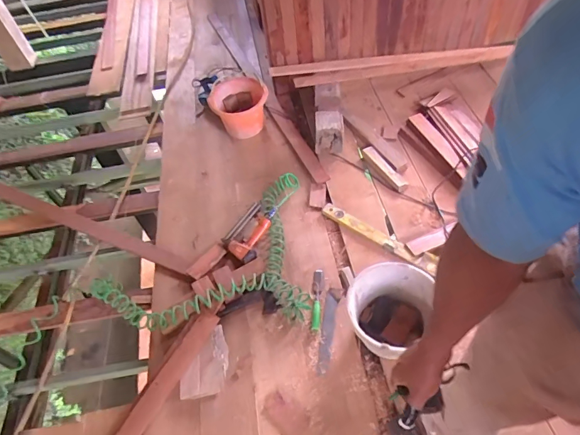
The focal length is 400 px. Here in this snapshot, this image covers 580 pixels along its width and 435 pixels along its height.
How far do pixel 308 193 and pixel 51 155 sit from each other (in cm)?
117.5

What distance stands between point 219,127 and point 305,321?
103.8 centimetres

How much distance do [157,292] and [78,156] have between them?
0.891m

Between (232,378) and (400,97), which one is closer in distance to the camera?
(232,378)

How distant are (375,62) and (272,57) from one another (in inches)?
20.86

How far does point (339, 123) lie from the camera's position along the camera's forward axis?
168.0cm

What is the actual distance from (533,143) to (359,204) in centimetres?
135.4

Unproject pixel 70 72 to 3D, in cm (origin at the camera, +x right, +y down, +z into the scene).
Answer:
(-115.6, -76.3, 208.3)

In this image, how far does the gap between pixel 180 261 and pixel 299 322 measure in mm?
482

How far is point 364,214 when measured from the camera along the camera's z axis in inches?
61.28

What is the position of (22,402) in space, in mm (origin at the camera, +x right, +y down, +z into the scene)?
(-894, 619, 1317)

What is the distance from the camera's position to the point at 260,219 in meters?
1.563

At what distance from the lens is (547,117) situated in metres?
0.223

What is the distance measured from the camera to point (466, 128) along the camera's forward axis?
167.9 centimetres

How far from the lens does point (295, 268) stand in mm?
1436

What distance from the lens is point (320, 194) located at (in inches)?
64.86

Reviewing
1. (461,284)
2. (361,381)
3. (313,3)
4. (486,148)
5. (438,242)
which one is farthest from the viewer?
(313,3)

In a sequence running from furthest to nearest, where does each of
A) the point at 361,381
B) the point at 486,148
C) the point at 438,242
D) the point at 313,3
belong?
1. the point at 313,3
2. the point at 438,242
3. the point at 361,381
4. the point at 486,148

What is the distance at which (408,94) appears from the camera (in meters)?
1.912

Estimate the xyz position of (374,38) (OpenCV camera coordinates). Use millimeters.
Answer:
(407, -858, 1920)

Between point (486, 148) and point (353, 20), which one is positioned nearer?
point (486, 148)

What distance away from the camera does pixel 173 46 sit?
2.153m

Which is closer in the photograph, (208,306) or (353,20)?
(208,306)
